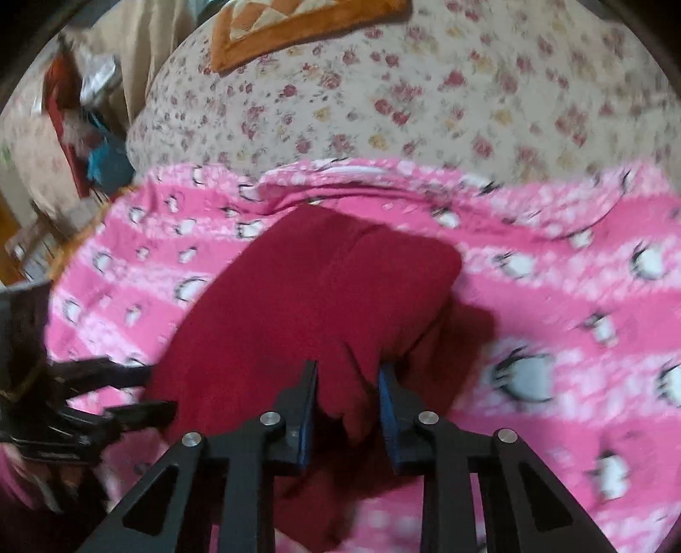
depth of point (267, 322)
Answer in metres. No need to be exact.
0.17 metres
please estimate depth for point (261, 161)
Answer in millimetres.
391 millimetres
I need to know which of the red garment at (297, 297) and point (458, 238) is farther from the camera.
point (458, 238)
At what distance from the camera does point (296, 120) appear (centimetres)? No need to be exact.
34 centimetres
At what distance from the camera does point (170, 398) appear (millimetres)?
148 millimetres
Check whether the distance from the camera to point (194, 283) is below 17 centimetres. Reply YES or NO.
NO
